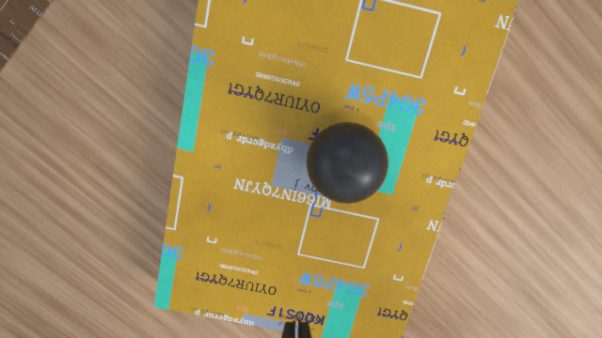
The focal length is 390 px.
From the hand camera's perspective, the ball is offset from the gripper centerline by 2 in up.
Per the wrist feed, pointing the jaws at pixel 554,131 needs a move up.
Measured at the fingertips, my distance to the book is 4 in.
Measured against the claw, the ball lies right.
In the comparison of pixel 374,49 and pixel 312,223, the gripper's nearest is pixel 312,223.
